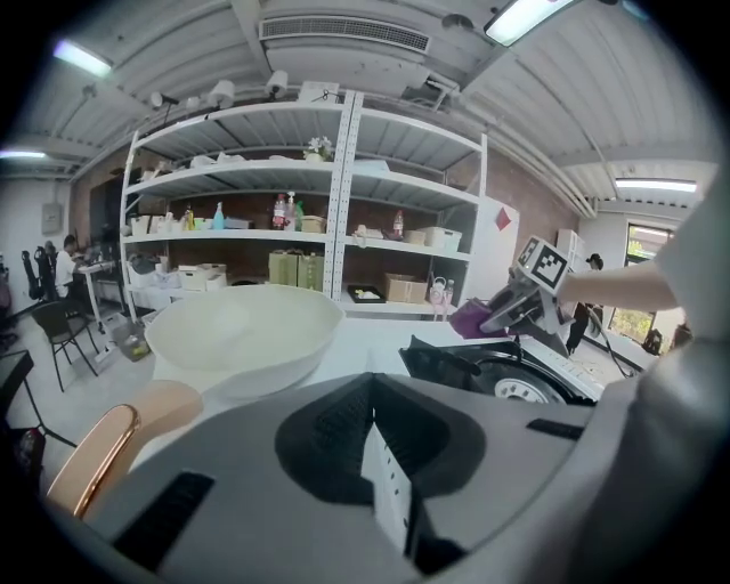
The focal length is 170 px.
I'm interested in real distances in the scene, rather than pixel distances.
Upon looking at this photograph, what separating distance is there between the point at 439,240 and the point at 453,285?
17.12 inches

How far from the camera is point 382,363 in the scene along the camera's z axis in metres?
0.191

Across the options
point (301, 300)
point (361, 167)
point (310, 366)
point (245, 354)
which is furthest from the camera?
point (361, 167)

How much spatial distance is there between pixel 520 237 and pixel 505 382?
2.857 meters

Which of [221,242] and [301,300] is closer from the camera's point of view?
[301,300]

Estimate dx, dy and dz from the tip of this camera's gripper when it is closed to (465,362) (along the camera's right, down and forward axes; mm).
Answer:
(94, 21, 50)

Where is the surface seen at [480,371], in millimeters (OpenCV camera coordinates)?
(116, 83, 151)

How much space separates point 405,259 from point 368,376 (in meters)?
1.732

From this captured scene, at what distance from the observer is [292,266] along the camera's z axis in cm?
100.6

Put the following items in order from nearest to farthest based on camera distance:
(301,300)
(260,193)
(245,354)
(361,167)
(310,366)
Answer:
(310,366) → (245,354) → (301,300) → (361,167) → (260,193)

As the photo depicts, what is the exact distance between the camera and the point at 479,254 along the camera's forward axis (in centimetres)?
122.9

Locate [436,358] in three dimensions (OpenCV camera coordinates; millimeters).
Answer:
(77, 76, 180)

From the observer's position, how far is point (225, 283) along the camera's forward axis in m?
1.077

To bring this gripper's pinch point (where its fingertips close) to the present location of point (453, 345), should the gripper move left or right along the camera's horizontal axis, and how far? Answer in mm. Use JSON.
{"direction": "right", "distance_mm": 115}

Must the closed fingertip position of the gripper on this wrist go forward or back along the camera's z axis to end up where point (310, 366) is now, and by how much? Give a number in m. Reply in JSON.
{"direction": "forward", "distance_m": 0.099}

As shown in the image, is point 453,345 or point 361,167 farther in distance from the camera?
point 361,167

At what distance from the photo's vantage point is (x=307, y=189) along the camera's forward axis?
1357 mm

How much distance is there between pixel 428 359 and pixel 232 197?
2038mm

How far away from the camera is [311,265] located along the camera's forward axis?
103.7cm

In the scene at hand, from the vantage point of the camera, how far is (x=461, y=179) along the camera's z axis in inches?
63.84

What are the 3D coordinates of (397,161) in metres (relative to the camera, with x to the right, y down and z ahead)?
(0.279, -1.248, 1.415)

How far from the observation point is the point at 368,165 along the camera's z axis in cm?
89.6

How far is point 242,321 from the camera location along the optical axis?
0.332 meters

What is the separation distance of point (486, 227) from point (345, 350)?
1.438m

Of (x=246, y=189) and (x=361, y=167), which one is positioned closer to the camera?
(x=361, y=167)

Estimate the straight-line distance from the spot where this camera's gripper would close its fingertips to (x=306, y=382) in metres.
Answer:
0.182

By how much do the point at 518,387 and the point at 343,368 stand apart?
251mm
